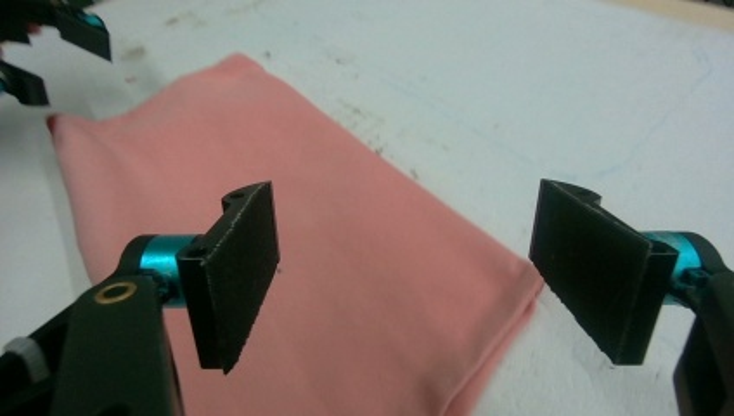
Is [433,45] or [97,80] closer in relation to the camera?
[433,45]

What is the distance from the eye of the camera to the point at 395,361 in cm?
16.9

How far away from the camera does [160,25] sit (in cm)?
43.2

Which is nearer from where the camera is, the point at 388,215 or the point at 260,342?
the point at 260,342

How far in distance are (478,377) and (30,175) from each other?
354 mm

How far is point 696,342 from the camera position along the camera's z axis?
64 mm

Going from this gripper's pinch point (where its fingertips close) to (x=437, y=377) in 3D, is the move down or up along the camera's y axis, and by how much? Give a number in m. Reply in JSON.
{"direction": "down", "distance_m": 0.068}

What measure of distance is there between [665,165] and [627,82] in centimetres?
7.9

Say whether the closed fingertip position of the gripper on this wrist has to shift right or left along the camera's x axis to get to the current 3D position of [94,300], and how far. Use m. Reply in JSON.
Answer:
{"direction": "left", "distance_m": 0.055}

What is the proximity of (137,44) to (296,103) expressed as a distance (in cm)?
24.3

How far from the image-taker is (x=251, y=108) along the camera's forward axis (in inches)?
12.02

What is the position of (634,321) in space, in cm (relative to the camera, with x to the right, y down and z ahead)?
(5.3, 2.3, 7.4)

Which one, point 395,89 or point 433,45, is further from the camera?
point 433,45

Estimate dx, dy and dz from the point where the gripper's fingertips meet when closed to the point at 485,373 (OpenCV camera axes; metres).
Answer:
(0.043, 0.066, 0.051)

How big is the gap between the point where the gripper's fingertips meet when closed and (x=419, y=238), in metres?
0.10

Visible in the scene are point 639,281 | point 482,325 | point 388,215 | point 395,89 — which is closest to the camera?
point 639,281

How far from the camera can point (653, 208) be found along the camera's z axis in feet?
0.66

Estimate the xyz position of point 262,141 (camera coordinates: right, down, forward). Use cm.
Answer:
(-7.7, -4.9, 27.7)

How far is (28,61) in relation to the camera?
1.380 ft

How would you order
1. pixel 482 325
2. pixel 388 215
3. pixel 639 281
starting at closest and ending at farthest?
pixel 639 281
pixel 482 325
pixel 388 215

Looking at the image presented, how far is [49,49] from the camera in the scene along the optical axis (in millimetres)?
433

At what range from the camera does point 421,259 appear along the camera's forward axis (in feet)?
0.65

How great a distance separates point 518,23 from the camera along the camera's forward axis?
327mm

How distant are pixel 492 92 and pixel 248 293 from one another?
0.25m

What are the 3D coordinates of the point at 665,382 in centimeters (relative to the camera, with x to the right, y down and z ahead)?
(12.3, 7.2, 15.3)

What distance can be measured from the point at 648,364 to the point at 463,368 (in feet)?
0.25

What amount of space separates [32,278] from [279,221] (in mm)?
159
